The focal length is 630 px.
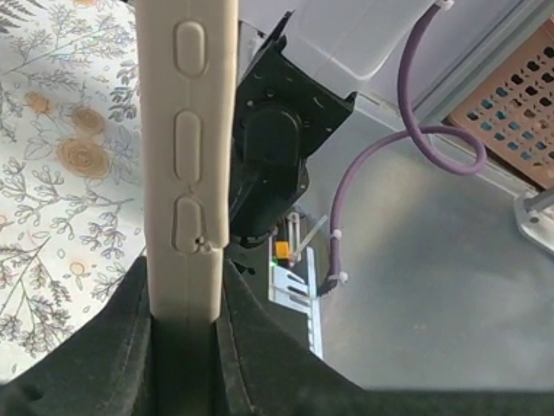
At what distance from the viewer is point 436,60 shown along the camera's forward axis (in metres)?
0.754

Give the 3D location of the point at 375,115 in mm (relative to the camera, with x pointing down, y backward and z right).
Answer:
(-108, -743, 112)

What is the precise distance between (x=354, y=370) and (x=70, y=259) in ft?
0.703

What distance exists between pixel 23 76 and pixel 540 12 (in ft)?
1.785

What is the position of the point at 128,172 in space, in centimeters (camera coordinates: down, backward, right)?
(-2.6, -45.2, -11.0)

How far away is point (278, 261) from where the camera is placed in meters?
0.484

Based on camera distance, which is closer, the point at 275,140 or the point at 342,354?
the point at 275,140

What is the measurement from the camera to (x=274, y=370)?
83mm

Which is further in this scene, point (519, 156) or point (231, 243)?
point (519, 156)

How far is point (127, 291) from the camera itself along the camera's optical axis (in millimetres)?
115

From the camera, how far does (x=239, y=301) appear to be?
11.2 cm

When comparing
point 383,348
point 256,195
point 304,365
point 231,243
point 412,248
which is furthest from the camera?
point 412,248

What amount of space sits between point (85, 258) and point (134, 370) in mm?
316

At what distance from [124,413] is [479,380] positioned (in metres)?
0.515

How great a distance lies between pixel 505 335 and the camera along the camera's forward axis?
603mm

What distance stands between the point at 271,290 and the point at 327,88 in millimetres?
161

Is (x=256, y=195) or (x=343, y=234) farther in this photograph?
(x=343, y=234)

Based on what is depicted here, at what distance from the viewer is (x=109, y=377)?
3.06 inches

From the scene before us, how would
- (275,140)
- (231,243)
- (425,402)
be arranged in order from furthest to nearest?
(231,243)
(275,140)
(425,402)

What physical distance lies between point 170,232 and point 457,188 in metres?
0.686

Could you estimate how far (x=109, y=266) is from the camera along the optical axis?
38.8 cm

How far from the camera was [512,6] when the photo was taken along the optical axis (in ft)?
2.317

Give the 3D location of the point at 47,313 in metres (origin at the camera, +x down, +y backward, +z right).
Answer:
(0.060, -0.342, -0.130)
